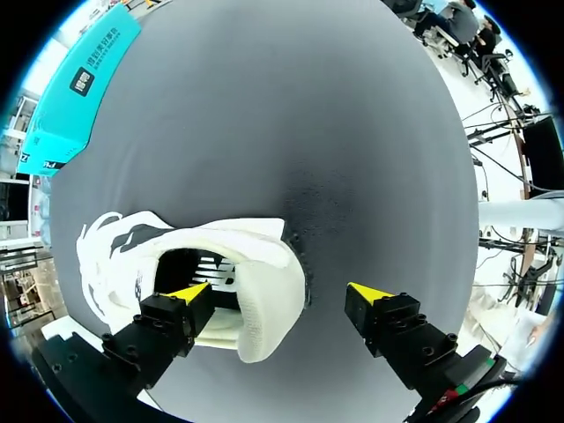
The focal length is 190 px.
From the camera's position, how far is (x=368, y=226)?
17.8 cm

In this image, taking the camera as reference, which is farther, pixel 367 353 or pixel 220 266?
pixel 367 353

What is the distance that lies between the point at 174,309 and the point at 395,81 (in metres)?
0.331

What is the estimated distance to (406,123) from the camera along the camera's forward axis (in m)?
0.176

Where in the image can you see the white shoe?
[265, 274]

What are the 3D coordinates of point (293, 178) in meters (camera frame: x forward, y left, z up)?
(0.179, -0.012, 0.037)

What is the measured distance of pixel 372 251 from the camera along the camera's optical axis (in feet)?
0.583

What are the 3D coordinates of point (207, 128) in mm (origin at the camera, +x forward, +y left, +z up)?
(181, 82, 99)

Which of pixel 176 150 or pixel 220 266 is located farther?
pixel 176 150

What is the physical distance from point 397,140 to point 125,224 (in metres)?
0.348

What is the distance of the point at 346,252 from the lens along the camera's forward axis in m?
0.178

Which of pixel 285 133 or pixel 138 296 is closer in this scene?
pixel 138 296

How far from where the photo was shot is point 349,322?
0.585ft

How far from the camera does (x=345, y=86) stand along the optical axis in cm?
17.7

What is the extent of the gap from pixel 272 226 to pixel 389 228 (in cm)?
12.5

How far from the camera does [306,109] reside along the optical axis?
17.9 centimetres

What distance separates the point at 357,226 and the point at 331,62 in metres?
0.215

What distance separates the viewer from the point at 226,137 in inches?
7.11

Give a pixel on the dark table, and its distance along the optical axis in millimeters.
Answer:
(352, 159), 178 millimeters
